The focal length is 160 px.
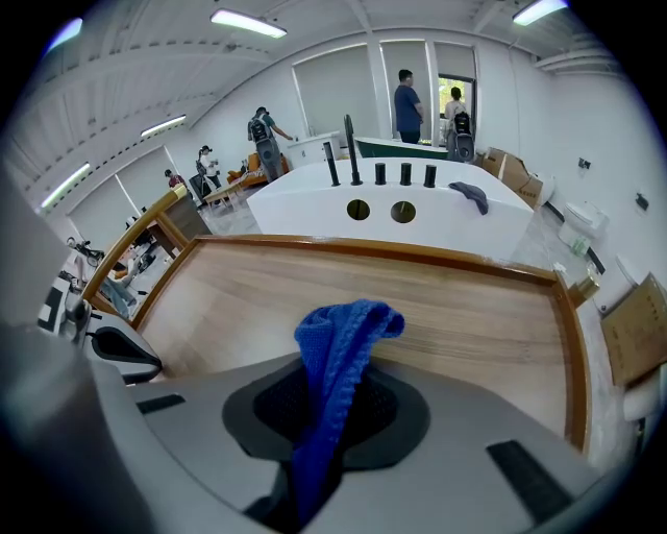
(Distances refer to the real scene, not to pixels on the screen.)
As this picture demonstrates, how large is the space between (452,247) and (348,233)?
526 mm

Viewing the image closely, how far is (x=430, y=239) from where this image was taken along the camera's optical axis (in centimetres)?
66.1

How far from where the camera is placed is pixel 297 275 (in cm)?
17.7

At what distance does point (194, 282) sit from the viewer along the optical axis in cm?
22.6

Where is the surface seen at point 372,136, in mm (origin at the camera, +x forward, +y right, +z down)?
(2534, 866, -2837)

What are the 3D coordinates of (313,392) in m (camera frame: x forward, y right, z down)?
(0.076, -0.009, 0.065)

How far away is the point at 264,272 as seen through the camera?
0.638 feet

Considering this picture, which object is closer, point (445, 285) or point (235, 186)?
point (445, 285)

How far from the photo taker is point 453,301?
4.58 inches

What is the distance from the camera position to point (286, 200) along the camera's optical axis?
2.616 ft

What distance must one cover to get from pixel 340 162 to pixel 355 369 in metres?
1.37

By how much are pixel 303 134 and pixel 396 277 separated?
4073 mm

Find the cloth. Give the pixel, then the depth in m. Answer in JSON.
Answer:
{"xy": [340, 354], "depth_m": 0.073}

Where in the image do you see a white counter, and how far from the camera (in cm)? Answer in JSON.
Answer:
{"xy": [396, 198], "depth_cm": 59.7}

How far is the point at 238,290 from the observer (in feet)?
0.61

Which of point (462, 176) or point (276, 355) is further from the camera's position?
point (462, 176)

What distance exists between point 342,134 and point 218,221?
305.4 centimetres

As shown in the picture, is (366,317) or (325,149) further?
(325,149)

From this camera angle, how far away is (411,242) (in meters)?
0.72
